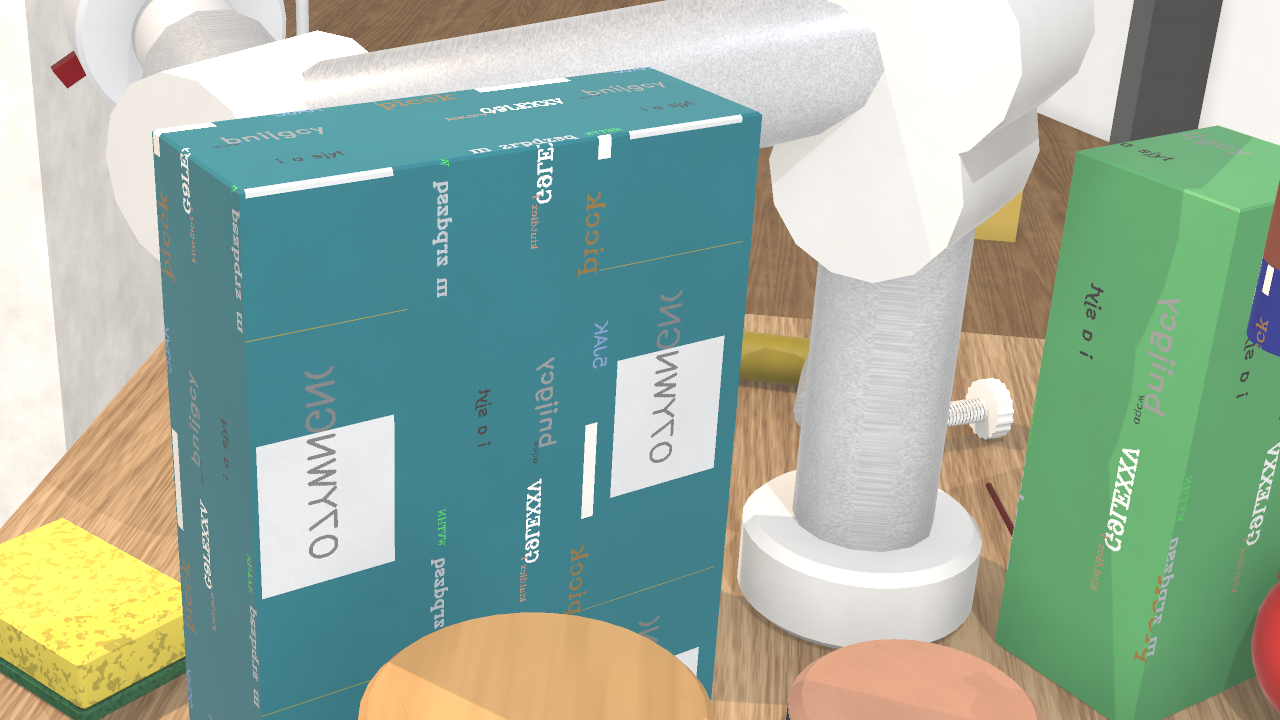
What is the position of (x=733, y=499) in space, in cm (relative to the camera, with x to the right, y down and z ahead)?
(4.1, 6.2, 75.5)

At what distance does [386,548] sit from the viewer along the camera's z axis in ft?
1.470

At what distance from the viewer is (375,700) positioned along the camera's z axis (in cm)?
39.3

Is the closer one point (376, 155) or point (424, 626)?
point (376, 155)

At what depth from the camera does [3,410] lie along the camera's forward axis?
1884 mm

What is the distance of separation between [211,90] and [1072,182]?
28.9cm

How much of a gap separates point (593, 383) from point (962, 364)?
1.548 feet

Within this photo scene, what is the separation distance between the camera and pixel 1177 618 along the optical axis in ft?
1.967

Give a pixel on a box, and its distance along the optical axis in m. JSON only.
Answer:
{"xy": [1152, 432], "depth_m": 0.576}

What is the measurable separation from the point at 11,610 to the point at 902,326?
1.080 feet

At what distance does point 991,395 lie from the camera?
811 millimetres

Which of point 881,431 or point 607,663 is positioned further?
point 881,431

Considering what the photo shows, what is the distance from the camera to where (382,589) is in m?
0.452

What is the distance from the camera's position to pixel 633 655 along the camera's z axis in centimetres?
41.5

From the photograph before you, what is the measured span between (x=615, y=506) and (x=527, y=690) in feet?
0.328

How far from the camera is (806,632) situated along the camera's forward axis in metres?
0.649

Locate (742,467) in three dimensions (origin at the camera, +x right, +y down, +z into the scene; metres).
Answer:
(0.047, 0.049, 0.783)

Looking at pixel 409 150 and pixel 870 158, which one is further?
pixel 870 158
